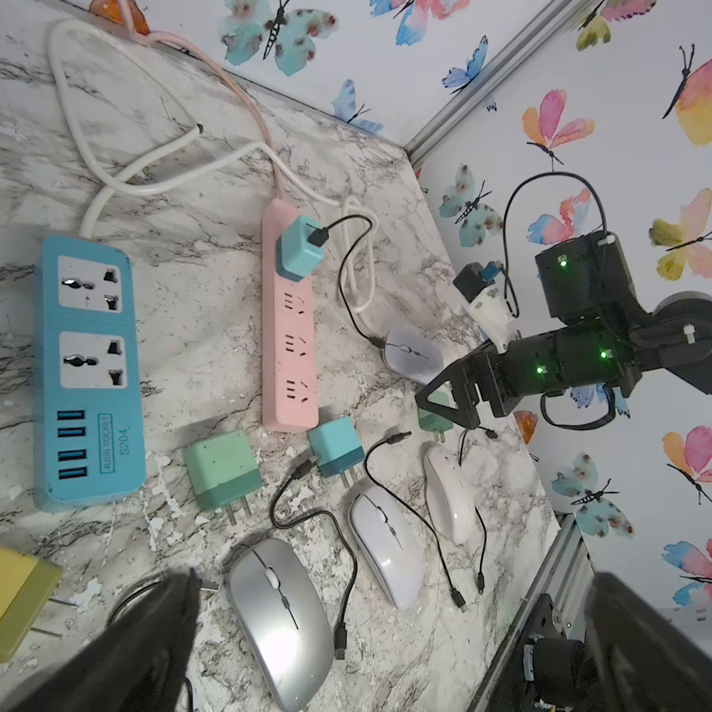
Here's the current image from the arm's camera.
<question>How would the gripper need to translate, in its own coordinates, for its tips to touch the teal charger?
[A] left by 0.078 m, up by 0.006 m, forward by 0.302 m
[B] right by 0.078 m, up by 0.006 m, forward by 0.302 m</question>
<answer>[A] left by 0.078 m, up by 0.006 m, forward by 0.302 m</answer>
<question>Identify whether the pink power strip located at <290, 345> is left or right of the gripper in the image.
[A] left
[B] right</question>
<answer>[A] left</answer>
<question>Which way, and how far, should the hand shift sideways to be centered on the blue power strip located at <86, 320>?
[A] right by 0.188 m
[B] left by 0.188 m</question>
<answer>[B] left by 0.188 m</answer>
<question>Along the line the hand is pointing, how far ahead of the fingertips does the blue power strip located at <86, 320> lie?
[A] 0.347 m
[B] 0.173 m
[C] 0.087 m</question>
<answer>[B] 0.173 m</answer>
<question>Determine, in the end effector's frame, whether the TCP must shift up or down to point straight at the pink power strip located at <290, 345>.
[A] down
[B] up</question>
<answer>[A] down</answer>
